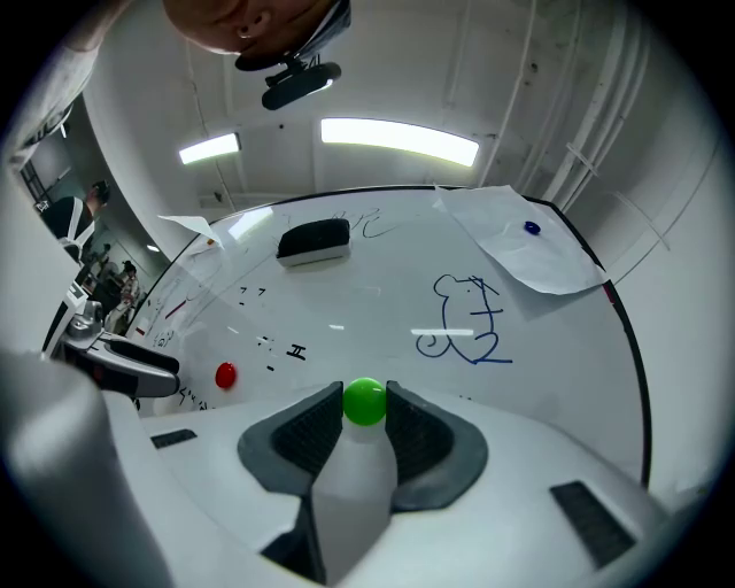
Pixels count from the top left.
**Question:** Compute the depth of the surface at column 280, row 193 in camera coordinates. (in centimetres)
**Answer:** 232.2 cm

**Question:** Please compute the straight-line distance between the surface at column 295, row 195 and the green magnet located at column 365, row 401. (in centimetres)
**Answer:** 290.6 cm

**Question:** What is the distance between the camera and the green magnet located at column 365, row 401 in centimetres?
**Answer:** 10.5 cm

**Question:** depth from camera for the surface at column 295, row 195
(in centimetres)
**Answer:** 230.3 cm

**Question:** Please report the distance between the lens and the surface at column 450, row 227. (in centimetres)
**Answer:** 24.4 cm

**Question:** So how far away from us is the surface at column 388, row 286 in this picture in centimetres?
**Answer:** 19.5 cm

**Question:** between the surface at column 480, row 353 and the surface at column 226, row 196 which is further from camera
**Answer:** The surface at column 226, row 196

**Question:** Let me know the depth of the surface at column 461, row 292. (in centimetres)
**Answer:** 17.3 cm

